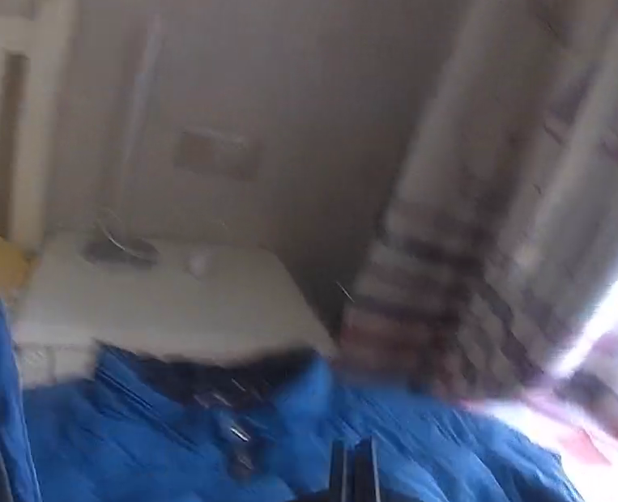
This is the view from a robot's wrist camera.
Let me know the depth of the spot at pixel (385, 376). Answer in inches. 35.4in.
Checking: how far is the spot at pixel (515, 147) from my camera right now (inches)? 33.3in.
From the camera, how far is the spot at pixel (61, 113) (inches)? 34.9in.
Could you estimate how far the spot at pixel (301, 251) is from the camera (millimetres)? 1160mm.
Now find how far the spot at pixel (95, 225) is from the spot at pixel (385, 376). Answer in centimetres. 66.3cm.
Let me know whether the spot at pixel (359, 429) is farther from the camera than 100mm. Yes.
